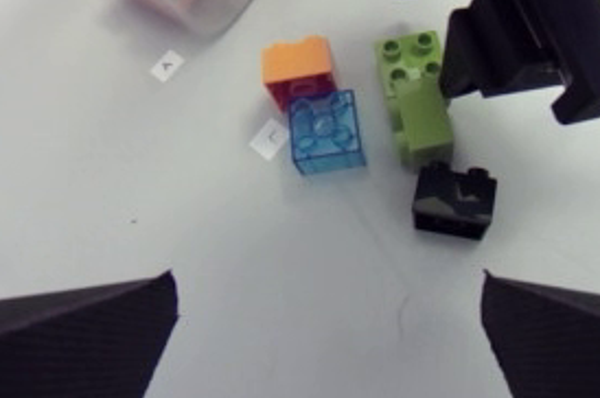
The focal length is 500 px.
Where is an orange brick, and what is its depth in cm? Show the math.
Pixel: (296, 64)
Endpoints: (263, 81), (331, 65)
Apparent size = √((331 - 263)² + (81 - 65)²) = 70 px
Real size ≈ 3.2 cm
Distance = focal length × real size / apparent size = 500 × 3.2 / 70 = 22.9 cm
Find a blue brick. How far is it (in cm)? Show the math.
Pixel: (327, 143)
Endpoints: (318, 97), (331, 168)
Apparent size = √((331 - 318)² + (168 - 97)²) = 72 px
Real size ≈ 3.3 cm
Distance = focal length × real size / apparent size = 500 × 3.3 / 72 = 22.9 cm
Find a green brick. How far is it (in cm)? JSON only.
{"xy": [408, 55], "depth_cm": 22.6}
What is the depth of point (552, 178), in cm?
21.2
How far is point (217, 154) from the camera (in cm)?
24.9
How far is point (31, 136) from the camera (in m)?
0.282
